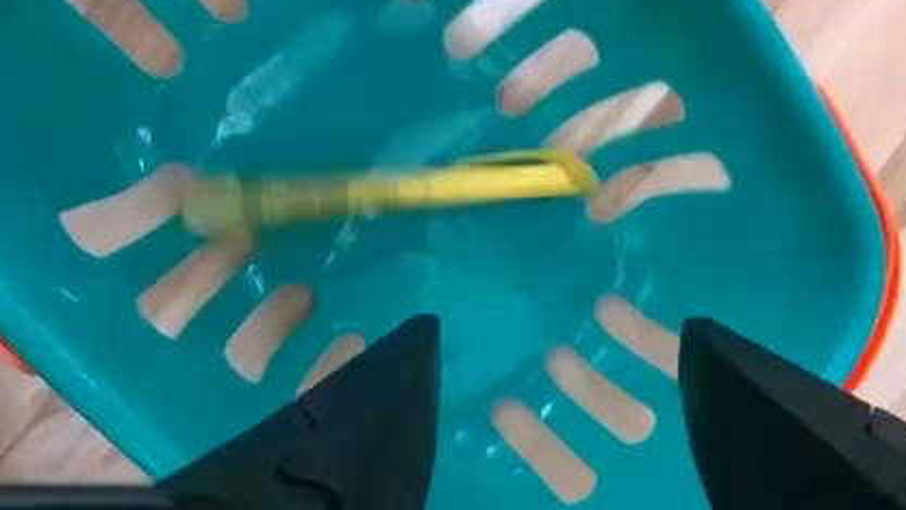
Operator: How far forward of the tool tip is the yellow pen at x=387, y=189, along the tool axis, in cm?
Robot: About 13.3 cm, forward only.
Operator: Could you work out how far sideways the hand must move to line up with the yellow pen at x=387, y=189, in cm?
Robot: From here, 5.2 cm to the left.
